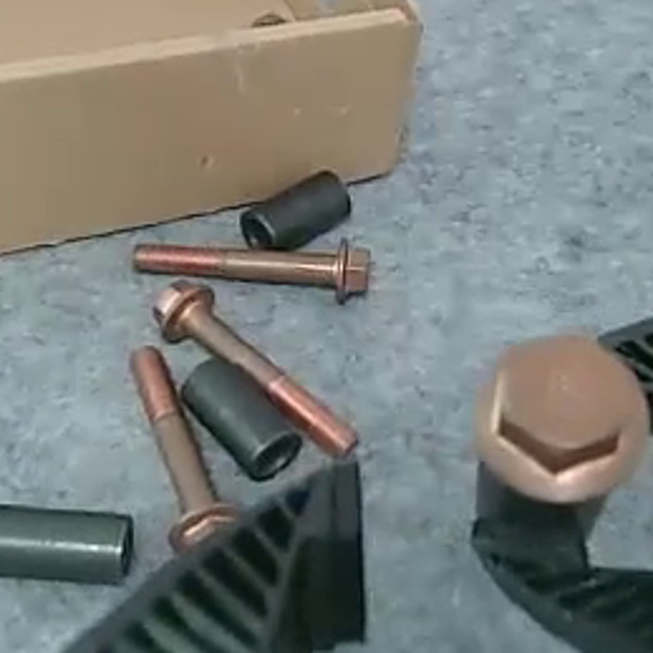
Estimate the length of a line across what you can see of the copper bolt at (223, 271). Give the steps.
True span: about 7.4 cm
Opposite edges: (137, 271), (369, 271)
Span in the image = 369 - 137 = 232 px
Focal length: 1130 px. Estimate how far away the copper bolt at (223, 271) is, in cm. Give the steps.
Depth = focal length * true span / span in the image = 1130 * 7.4 / 232 = 36.0 cm
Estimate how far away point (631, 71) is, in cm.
47.2
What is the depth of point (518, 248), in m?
0.394
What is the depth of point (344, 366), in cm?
34.8
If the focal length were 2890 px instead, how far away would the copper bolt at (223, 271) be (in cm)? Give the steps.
Depth = focal length * true span / span in the image = 2890 * 7.4 / 232 = 92.2 cm
